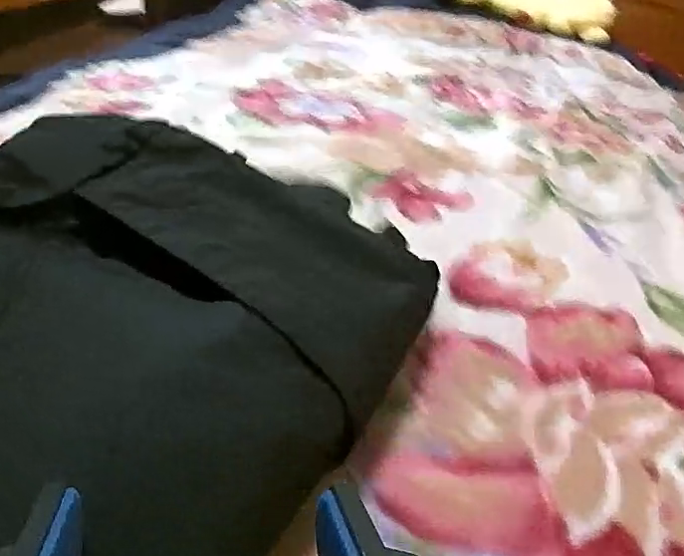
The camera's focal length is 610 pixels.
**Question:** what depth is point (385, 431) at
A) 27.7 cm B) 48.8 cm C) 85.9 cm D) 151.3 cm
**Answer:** A

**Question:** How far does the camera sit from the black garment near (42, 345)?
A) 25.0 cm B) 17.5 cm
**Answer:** B

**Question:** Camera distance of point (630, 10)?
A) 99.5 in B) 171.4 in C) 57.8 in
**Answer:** C

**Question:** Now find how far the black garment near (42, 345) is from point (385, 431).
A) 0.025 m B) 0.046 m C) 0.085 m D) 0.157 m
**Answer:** D

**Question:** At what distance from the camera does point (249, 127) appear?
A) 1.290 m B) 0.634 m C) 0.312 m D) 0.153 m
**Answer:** B

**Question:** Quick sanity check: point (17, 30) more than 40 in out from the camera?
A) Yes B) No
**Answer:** A

